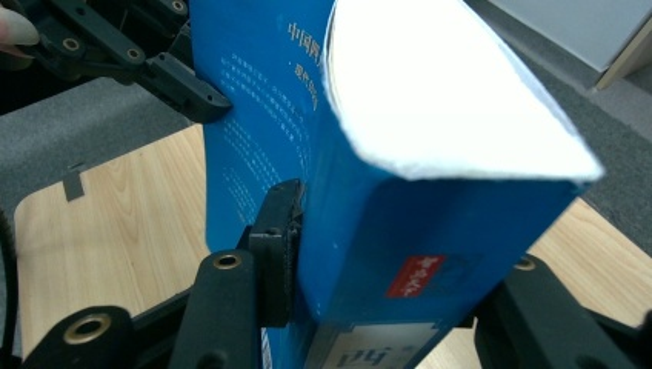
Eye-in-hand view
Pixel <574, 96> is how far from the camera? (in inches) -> The depth is 49.5 inches.
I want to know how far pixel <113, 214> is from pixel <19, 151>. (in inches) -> That's roughly 50.3 inches.
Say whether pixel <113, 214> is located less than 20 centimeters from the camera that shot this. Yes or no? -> no
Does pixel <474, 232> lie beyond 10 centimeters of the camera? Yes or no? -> no
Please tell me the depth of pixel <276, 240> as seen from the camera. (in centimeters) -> The depth is 7.4 centimeters.
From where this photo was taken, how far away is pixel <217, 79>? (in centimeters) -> About 17.2 centimeters.
